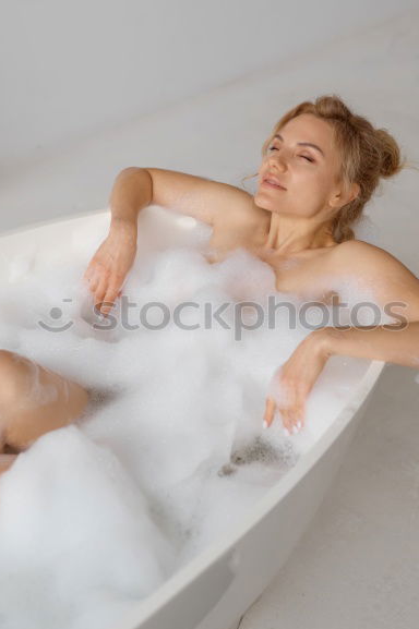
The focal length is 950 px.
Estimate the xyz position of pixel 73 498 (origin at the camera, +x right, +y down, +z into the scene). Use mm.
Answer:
(-188, 255, 1320)

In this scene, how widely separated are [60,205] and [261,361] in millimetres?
1269

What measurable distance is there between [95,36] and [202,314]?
5.09 feet

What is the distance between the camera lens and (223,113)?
10.9 ft

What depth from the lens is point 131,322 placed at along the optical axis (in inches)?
70.5

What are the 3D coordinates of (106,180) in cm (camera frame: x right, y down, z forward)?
(-31, -40, 284)

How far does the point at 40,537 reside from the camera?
1288mm

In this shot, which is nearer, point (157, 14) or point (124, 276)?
point (124, 276)

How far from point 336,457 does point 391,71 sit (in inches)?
110

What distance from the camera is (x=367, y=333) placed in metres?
1.43

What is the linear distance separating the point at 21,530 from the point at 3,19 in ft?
5.87

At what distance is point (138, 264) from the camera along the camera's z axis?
6.04 ft

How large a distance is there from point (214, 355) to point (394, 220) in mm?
1215

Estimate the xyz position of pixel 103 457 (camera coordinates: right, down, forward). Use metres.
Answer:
(-0.16, 0.21, 1.40)

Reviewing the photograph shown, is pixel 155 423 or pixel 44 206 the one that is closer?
pixel 155 423

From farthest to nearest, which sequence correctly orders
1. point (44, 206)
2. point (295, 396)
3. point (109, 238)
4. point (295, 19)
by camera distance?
point (295, 19) → point (44, 206) → point (109, 238) → point (295, 396)

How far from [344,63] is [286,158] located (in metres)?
2.38

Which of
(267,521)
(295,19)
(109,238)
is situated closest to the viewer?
(267,521)

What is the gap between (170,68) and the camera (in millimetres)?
3314

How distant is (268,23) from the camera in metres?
3.66

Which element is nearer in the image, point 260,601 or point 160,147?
point 260,601

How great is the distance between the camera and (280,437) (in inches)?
60.0

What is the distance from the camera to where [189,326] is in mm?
1721
